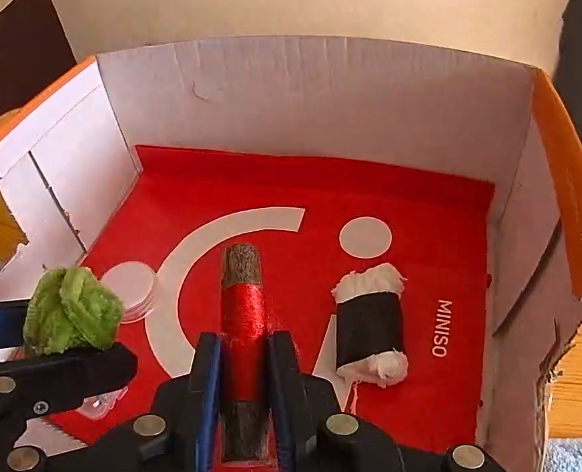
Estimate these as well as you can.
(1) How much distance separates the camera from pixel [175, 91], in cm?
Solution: Looks like 26.3 cm.
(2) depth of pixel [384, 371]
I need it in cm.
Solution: Looks like 17.8 cm.
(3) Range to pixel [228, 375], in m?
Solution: Approximately 0.110 m.
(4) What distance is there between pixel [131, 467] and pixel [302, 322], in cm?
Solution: Just about 16.2 cm.
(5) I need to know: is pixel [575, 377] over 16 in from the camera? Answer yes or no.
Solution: no
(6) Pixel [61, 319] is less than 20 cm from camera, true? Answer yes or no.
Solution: yes
